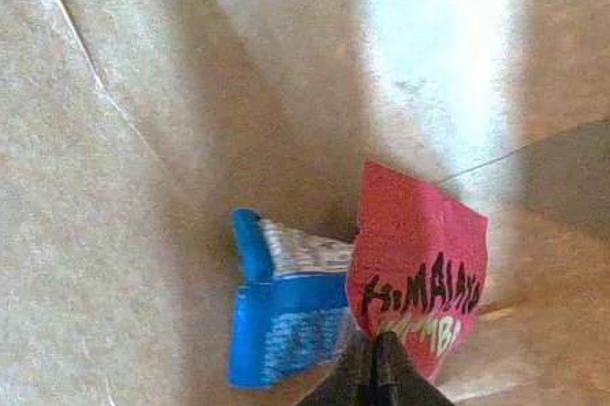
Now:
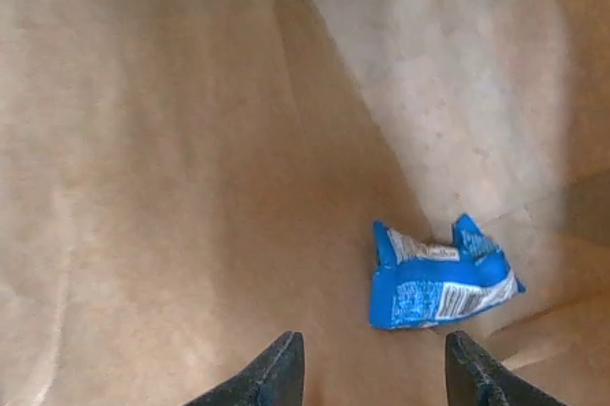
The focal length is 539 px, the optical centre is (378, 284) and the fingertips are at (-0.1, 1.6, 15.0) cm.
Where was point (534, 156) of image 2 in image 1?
[485, 97]
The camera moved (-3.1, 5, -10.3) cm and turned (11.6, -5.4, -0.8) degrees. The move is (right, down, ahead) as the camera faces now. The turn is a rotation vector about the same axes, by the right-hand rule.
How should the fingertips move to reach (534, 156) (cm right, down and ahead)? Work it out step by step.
Same point in image 1: (485, 97)
Lens distortion: small
Corrected for the turn = (485, 97) rotated by (-11.6, 5.4, 0.8) degrees = (534, 212)
Shift in y = 212 - 156 = 56 px
Pixels from centre = 212 - 284 = -72 px
Depth = (focal length × move down - pixels from centre × move ahead) / shift = (539 × 5 - (-72) × (-10.3)) / 56 = (2695 - 741.6) / 56 = 1953.4 / 56 = 34.9 cm
Right of the camera = (x - centre x) × depth / focal length = (534 - 378) × 34.9 / 539 = 10.1 cm
Down from the camera = (y - centre y) × depth / focal length = (156 - 284) × 34.9 / 539 = -8.3 cm
From the fingertips = (right, down, depth) - fingertips = (10.1, -8.3, 34.9) - (-0.1, 1.6, 15.0) = (10.2, -9.9, 19.9) cm
Between the fingers? no
